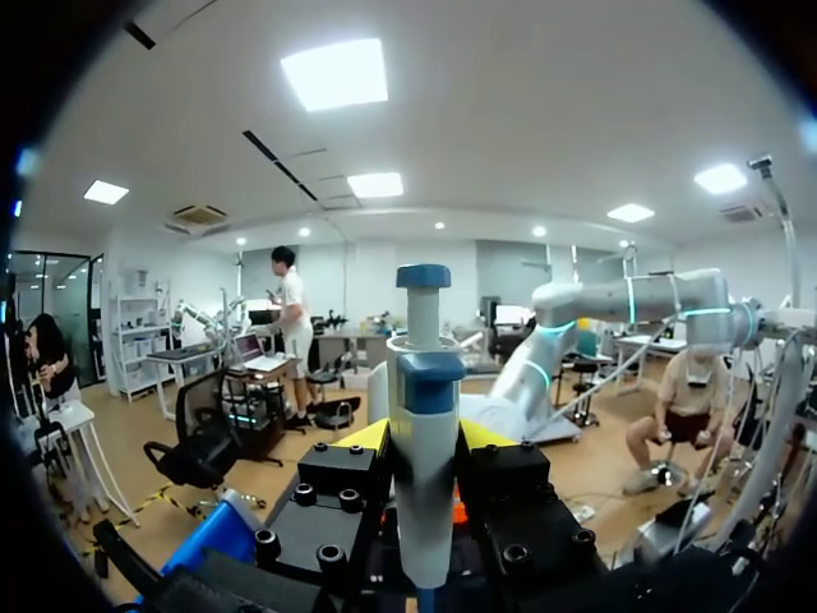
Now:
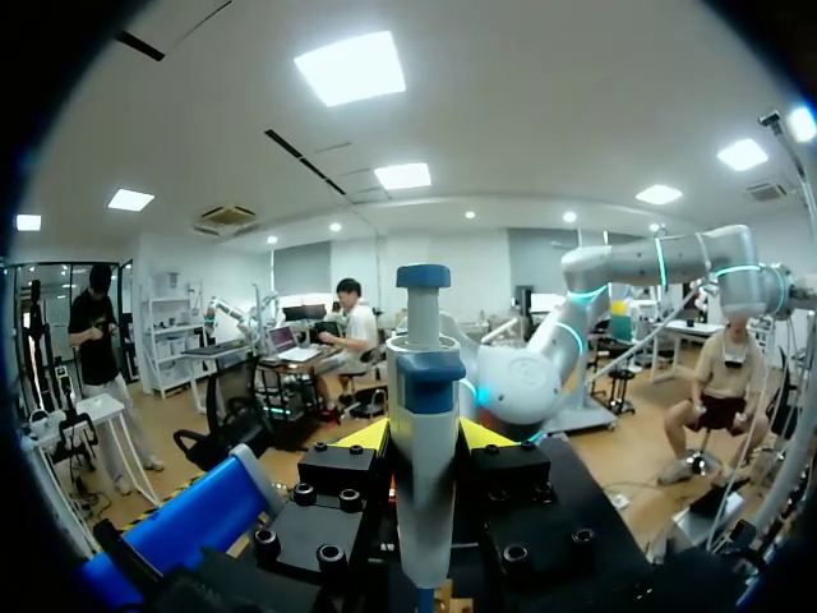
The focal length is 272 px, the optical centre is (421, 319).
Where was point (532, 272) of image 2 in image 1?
[499, 284]
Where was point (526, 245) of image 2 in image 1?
[494, 257]
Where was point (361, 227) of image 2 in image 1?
[331, 234]
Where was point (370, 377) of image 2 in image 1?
[336, 386]
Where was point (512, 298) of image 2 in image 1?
[477, 309]
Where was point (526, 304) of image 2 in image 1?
[491, 316]
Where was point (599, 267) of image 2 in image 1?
[569, 304]
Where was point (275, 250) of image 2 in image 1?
[243, 252]
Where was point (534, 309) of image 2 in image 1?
[499, 321]
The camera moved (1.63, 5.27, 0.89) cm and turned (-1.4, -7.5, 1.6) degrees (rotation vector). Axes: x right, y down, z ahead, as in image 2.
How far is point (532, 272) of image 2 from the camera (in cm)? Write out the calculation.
Match in image 1: (499, 284)
Lens distortion: too large to triangulate
Estimated depth ≈ 518.9 cm
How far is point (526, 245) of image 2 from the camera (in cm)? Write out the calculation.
Match in image 1: (494, 257)
Lens distortion: too large to triangulate
Estimated depth ≈ 515.6 cm
